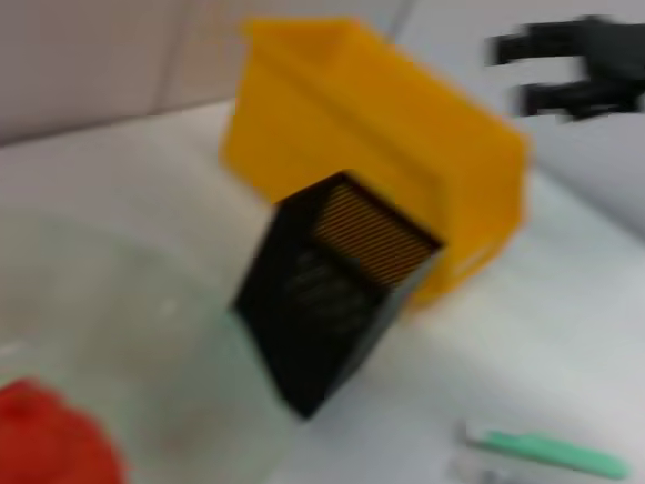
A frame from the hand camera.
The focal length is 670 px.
Estimate how far from the lens the orange seen at (34, 451) is. Measure in millimetres. Leave out the unit.
228
I want the depth gap: how far behind the pen holder seen at (331, 283) is pixel (262, 8) in millimetres? Leave out the unit.
248
Would the green knife seen at (547, 453) be more than 670 millimetres from the camera in this shot?
No
For pixel (208, 302) and the trash can seen at (380, 162), which is farther from the camera?
trash can seen at (380, 162)
I want the one farther from the camera, pixel (142, 163) or pixel (48, 433).
pixel (142, 163)
500 millimetres: is pixel (572, 3) farther than that from the camera?
Yes
Pixel (48, 433) from the green knife seen at (547, 453), distance in millimetres? Leave out the unit.
307
Say the depth of pixel (484, 74). Measure in millimetres. Leave out the unit.
795
